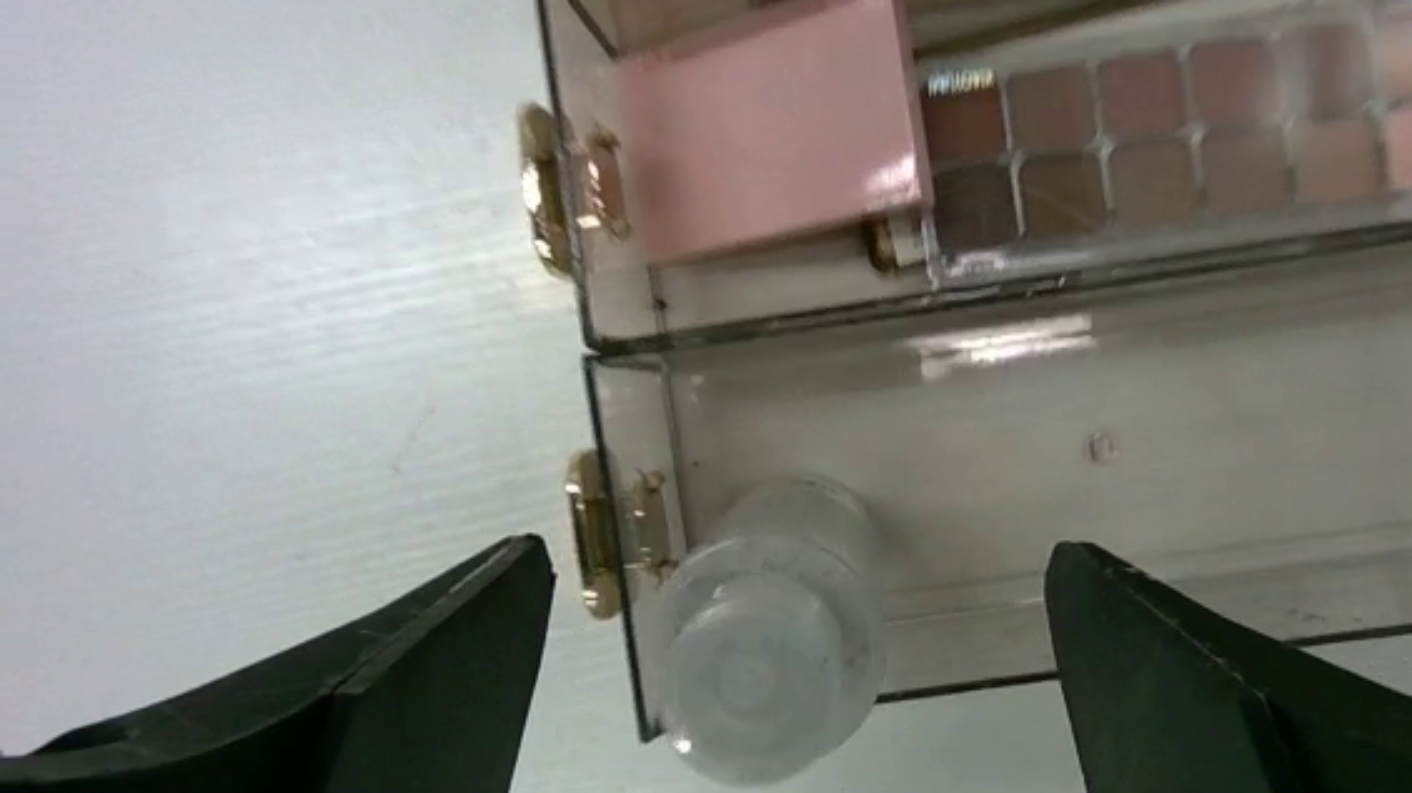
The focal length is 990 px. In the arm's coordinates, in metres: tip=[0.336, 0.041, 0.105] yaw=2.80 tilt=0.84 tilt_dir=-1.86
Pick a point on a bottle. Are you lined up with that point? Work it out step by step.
Bottle: pixel (777, 616)
Going straight down, the gripper lands at: (795, 554)
Gap right in the image ≈ -0.002 m
Gap up in the image ≈ -0.007 m
Image right, in the arm's axes = (cos(yaw), sin(yaw)) = (cos(2.80), sin(2.80)) = (-0.942, 0.335)
Image up, in the arm's axes = (-sin(yaw), cos(yaw)) = (-0.335, -0.942)
Move = gap right × image right + gap up × image up = -0.002 × (-0.942, 0.335) + (-0.007) × (-0.335, -0.942) = (0.004, 0.006) m
New position = tip + move = (0.336, 0.041) + (0.004, 0.006) = (0.340, 0.047) m
Length of the move = √(0.004² + 0.006²) = 0.007 m
Lined up (within 0.02 m)? 0.007 < 0.02, so yes
